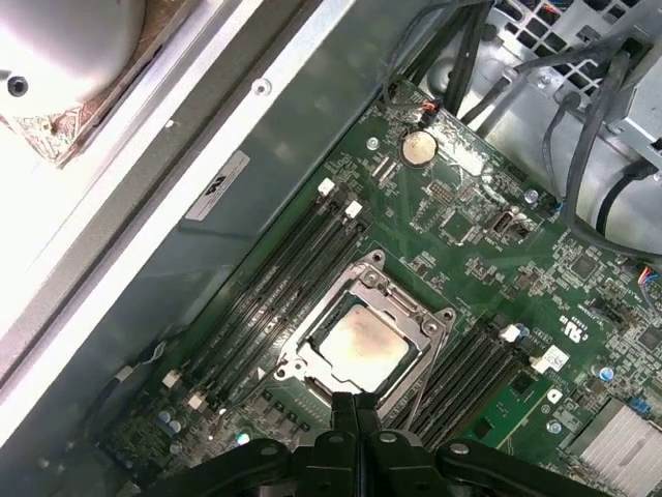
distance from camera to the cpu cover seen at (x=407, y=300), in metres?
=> around 0.246 m
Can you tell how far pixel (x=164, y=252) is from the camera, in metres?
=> around 0.148 m
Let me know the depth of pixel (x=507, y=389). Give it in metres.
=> around 0.237 m
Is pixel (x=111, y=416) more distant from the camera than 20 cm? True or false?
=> true
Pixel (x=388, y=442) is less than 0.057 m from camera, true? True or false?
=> false
